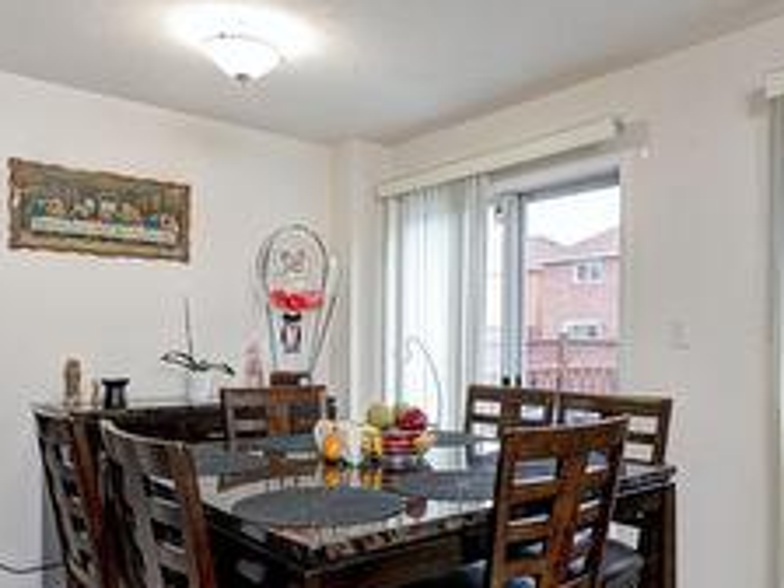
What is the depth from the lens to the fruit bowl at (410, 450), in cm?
206.4
